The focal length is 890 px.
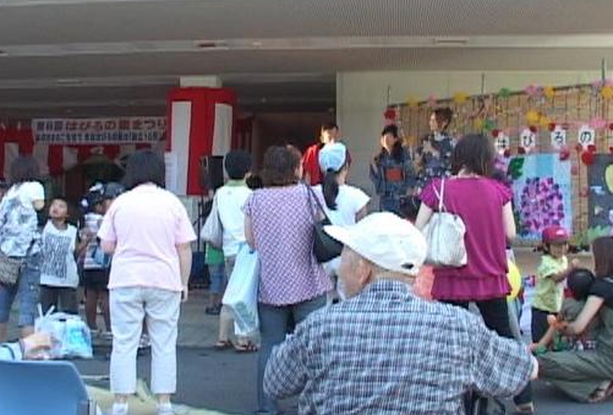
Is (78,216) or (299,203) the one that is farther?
(78,216)

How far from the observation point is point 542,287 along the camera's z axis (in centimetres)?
604

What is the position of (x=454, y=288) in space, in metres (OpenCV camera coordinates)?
(0.72, 0.39, 4.31)

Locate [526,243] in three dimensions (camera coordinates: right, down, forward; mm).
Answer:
(2376, 383, 9560)

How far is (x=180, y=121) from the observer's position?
1239cm

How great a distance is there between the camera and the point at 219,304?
883 cm

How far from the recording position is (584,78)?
36.5ft

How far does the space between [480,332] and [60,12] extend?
6678 mm

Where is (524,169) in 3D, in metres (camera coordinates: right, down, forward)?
(2.54, -0.44, 10.32)

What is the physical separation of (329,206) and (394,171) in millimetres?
3598

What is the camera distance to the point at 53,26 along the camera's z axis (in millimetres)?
8771

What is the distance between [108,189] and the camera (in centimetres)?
771

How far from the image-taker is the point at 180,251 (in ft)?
15.4

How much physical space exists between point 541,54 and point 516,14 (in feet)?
7.71

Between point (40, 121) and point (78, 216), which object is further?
point (40, 121)

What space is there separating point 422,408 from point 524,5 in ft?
19.5

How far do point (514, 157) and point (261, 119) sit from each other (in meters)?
7.23

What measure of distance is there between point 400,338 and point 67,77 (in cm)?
1119

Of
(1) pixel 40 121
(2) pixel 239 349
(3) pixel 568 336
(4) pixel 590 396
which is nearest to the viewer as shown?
(4) pixel 590 396

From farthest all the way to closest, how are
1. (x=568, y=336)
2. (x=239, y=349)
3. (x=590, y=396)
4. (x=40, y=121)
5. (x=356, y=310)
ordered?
1. (x=40, y=121)
2. (x=239, y=349)
3. (x=568, y=336)
4. (x=590, y=396)
5. (x=356, y=310)

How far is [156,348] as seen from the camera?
4.71 metres

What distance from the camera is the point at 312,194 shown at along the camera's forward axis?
4.68 meters

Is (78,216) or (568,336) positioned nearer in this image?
(568,336)
